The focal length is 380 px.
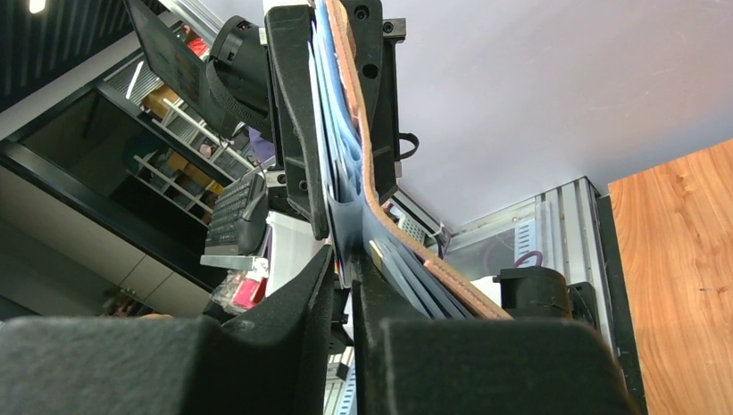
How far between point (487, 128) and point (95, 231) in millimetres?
4086

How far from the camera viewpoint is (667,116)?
0.54m

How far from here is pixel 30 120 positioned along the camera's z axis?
3298 millimetres

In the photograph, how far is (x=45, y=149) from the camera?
351.1 centimetres

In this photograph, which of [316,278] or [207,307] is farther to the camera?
[207,307]

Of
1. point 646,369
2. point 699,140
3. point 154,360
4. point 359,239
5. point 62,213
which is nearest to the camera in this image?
point 154,360

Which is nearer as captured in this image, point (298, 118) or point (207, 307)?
point (298, 118)

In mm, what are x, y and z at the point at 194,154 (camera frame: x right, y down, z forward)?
(-1886, -577, 4149)

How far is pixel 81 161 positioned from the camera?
370.8 centimetres

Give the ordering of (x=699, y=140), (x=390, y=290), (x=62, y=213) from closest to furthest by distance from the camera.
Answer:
(x=390, y=290), (x=699, y=140), (x=62, y=213)

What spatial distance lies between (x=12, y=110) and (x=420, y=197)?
4.10 metres

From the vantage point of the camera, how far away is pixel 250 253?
0.58 m

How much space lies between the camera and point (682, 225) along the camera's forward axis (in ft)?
1.58

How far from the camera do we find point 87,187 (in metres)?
3.53

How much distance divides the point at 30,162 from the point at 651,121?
439.6 centimetres

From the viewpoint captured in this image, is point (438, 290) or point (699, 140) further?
point (699, 140)

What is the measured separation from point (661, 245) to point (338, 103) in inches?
20.69

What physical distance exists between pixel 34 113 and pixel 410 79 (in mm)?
4128

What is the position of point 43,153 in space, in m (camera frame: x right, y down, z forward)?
(-3.011, -0.508, 3.482)

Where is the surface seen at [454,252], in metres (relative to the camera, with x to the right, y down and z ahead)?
(0.178, 0.090, 0.780)

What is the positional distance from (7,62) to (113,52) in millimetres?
1151

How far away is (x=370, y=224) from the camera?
130 mm

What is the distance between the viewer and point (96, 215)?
138.24 inches
